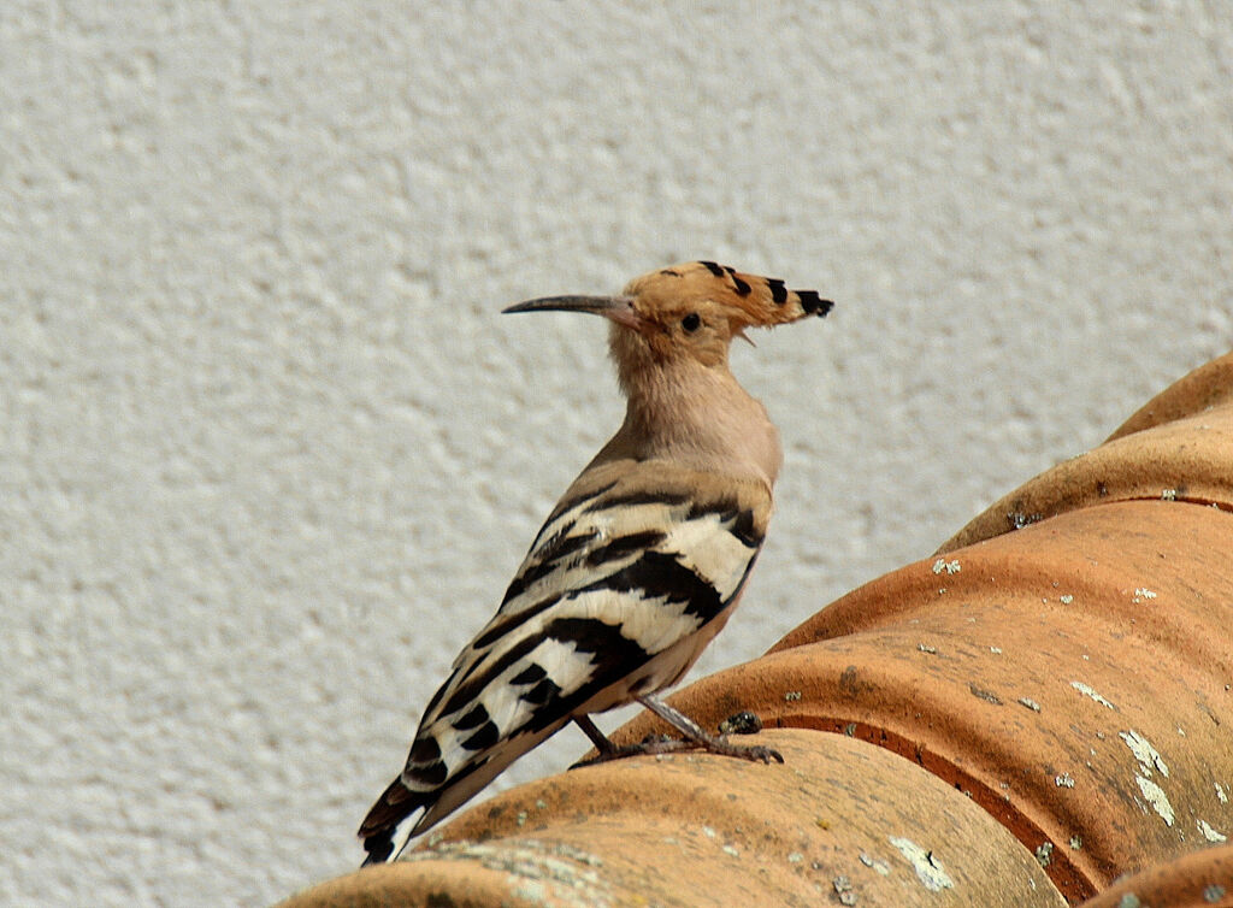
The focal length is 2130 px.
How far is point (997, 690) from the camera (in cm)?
68.1
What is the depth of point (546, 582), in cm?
75.2
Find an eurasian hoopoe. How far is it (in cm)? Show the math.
Location: (615, 548)
Edge pixels: (389, 859), (768, 282)
Size in the image = √((768 - 389)² + (859 - 282)²) = 690 px
Actual size ≈ 24.5 cm
Depth = focal length · actual size / size in the image = 2130 · 24.5 / 690 = 75.6 cm
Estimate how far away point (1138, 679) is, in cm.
70.5
